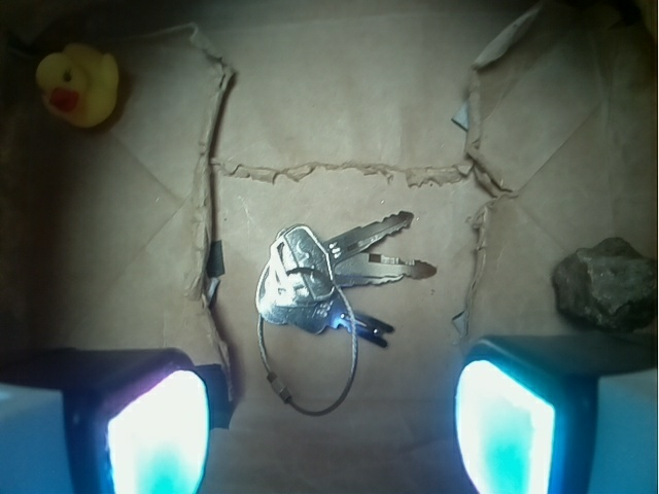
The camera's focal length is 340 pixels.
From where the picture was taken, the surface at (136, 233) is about 139mm away.
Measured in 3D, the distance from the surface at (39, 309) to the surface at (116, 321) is 40mm.
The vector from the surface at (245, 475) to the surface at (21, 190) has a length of 158mm.
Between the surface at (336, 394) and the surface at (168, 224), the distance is 96mm.
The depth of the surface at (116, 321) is 137mm.
